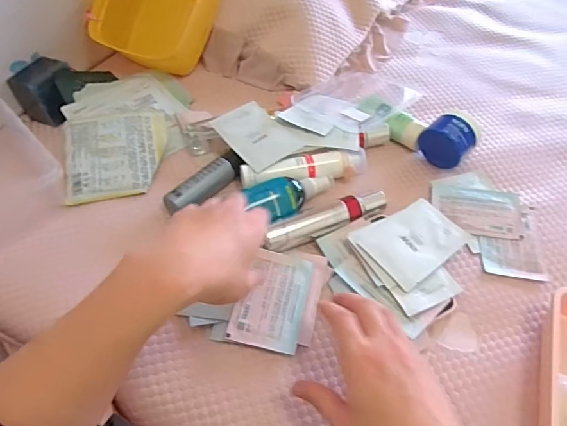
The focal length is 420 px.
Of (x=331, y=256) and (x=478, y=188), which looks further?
(x=478, y=188)

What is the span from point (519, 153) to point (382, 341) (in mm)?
468

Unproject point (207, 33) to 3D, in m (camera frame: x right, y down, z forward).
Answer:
(-0.136, -0.321, 0.756)

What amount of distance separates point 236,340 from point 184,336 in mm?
61

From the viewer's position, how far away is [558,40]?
0.88 metres

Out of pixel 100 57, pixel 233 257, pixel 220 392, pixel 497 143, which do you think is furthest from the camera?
pixel 100 57

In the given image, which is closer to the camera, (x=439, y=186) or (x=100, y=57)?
(x=439, y=186)

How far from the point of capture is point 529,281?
1.713ft

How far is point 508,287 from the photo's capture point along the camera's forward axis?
1.693 feet

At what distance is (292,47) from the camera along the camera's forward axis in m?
0.74

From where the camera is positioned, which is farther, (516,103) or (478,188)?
(516,103)

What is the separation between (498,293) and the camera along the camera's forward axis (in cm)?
50.9

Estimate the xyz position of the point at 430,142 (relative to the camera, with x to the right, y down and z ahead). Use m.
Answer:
(0.220, -0.105, 0.630)

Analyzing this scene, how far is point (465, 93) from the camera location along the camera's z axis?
753 millimetres

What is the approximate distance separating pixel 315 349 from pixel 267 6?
60.9 cm

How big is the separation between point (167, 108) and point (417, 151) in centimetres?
40.2

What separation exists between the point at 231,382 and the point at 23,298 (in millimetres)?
285

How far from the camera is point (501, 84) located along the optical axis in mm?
769

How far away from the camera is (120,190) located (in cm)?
58.9

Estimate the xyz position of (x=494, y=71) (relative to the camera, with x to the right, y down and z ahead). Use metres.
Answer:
(0.399, -0.267, 0.797)

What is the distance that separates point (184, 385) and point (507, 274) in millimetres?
403

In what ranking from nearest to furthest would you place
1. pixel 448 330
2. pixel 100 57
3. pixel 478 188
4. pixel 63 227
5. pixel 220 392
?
pixel 220 392 → pixel 448 330 → pixel 63 227 → pixel 478 188 → pixel 100 57

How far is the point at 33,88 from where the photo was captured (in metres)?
0.62
